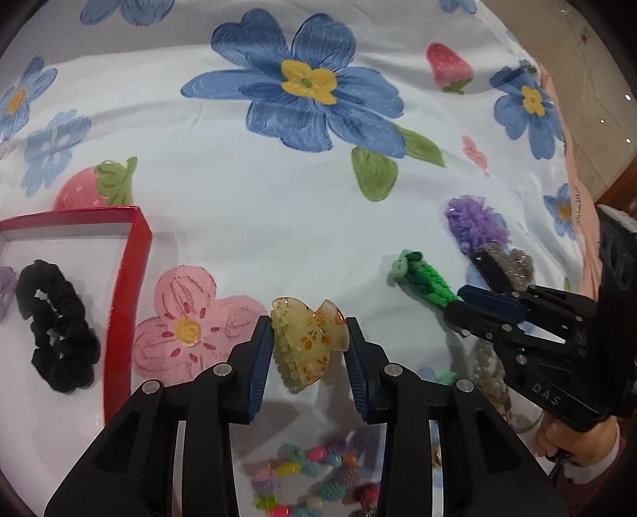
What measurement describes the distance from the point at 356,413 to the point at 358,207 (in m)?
0.143

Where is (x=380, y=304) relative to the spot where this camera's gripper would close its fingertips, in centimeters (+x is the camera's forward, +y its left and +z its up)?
(2.3, -4.8, 0.7)

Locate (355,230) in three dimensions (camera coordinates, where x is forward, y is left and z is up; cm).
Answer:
(17.3, -3.5, 2.3)

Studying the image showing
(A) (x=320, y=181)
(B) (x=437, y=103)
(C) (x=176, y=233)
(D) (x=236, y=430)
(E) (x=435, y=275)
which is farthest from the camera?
(B) (x=437, y=103)

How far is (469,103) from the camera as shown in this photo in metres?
0.316

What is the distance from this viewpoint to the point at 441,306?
0.166m

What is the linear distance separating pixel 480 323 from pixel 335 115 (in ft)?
0.782

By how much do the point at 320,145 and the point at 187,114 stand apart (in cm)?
12.6

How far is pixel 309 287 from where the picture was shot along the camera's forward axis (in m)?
0.146

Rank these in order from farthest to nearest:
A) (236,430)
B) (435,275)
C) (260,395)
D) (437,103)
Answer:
(437,103) → (435,275) → (236,430) → (260,395)

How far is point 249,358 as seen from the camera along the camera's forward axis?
86 millimetres

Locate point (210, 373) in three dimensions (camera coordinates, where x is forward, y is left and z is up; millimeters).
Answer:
(75, 33, -39)

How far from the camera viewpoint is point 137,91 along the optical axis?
163 millimetres

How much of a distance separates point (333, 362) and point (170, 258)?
4.47 inches

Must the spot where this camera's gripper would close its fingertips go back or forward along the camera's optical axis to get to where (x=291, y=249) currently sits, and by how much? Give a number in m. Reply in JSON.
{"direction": "forward", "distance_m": 0.022}

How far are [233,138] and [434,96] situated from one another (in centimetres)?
35.9

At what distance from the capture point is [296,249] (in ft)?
0.503

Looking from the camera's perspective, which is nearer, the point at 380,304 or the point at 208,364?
the point at 208,364

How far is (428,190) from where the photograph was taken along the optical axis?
227 millimetres

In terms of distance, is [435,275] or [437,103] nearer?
[435,275]

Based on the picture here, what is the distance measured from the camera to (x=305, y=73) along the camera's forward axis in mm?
237

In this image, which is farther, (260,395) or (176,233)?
(176,233)

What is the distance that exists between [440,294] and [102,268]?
229mm

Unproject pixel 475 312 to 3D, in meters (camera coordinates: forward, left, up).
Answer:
(0.131, -0.110, -0.033)

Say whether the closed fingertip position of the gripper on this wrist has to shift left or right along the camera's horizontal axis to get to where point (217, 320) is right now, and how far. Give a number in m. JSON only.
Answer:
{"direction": "left", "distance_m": 0.049}

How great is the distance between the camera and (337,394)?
0.122 meters

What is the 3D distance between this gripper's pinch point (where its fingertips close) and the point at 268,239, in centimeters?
5.8
